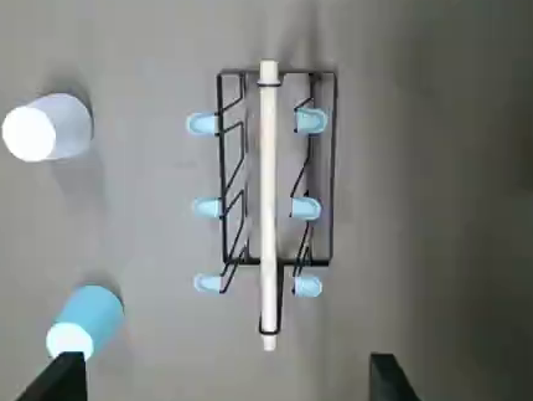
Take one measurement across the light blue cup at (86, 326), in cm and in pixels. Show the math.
Real size ≈ 6.5 cm
Edges: (62, 311), (108, 341)
Size in the image = √((108 - 62)² + (341 - 311)²) = 55 px
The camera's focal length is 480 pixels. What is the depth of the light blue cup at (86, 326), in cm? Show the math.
Depth = focal length · real size / size in the image = 480 · 6.5 / 55 = 56.7 cm
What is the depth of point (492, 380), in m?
0.62
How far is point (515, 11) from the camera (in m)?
0.51
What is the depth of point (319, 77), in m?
0.54
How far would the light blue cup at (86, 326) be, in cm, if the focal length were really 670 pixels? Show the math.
Depth = focal length · real size / size in the image = 670 · 6.5 / 55 = 79.2 cm
